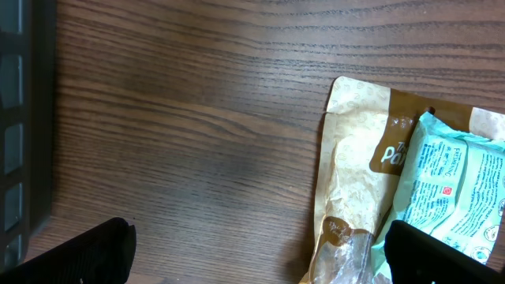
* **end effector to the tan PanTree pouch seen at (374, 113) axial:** 10.8 centimetres.
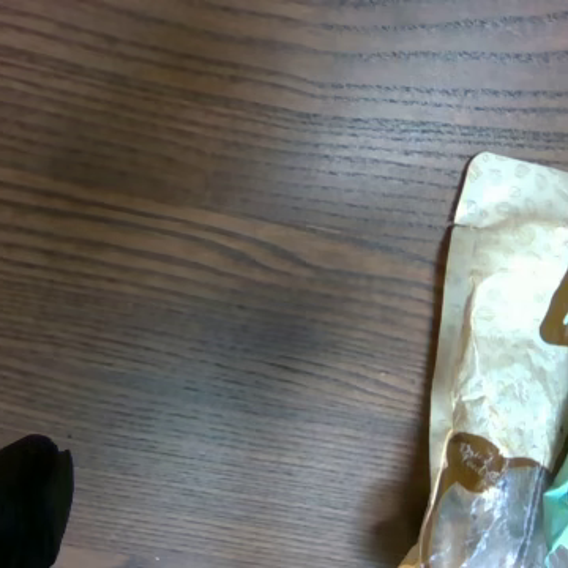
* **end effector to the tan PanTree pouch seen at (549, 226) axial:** 10.7 centimetres.
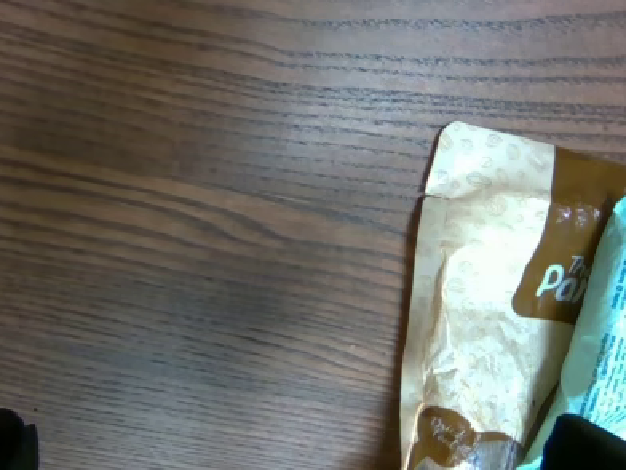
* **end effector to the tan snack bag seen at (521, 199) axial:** 10.7 centimetres.
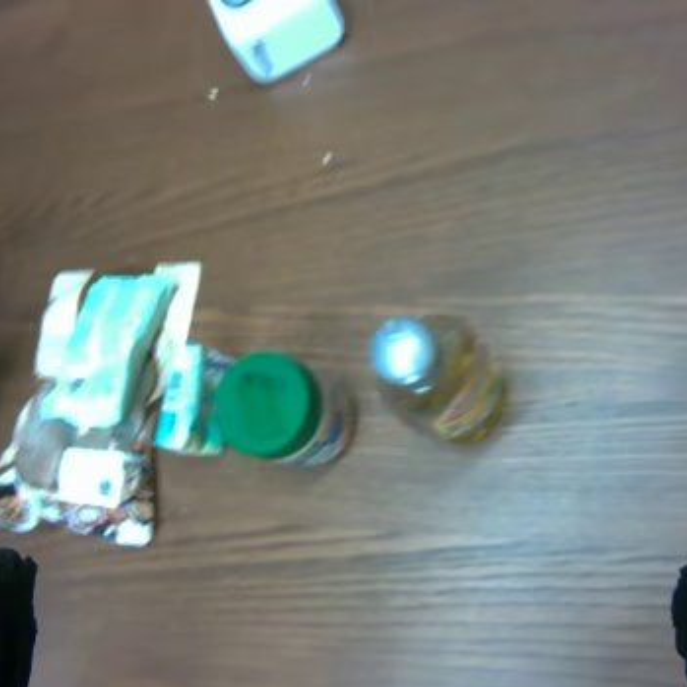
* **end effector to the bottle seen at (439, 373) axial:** 19.8 centimetres.
